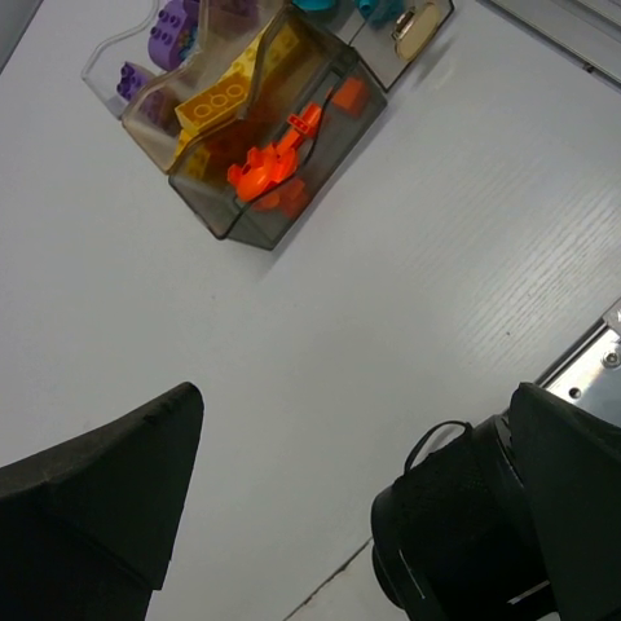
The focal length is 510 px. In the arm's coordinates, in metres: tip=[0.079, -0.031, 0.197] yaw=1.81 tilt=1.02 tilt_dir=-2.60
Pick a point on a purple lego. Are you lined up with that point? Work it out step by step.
Purple lego: at (137, 76)
Going straight down, the gripper lands at: (494, 380)
Offset right in the picture ≈ -0.300 m
Offset up in the picture ≈ 0.273 m
Picture right, in the arm's axes = (cos(yaw), sin(yaw)) = (cos(1.81), sin(1.81)) = (-0.237, 0.972)
Picture up, in the arm's axes = (-sin(yaw), cos(yaw)) = (-0.972, -0.237)
Move = offset right × picture right + offset up × picture up = -0.300 × (-0.237, 0.972) + 0.273 × (-0.972, -0.237) = (-0.194, -0.356) m
Target = tip + move = (0.079, -0.031) + (-0.194, -0.356) = (-0.115, -0.387) m
Distance to move = √((-0.194)² + (-0.356)²) = 0.405 m
Lined up (within 0.02 m)? 0.405 ≥ 0.02, so no
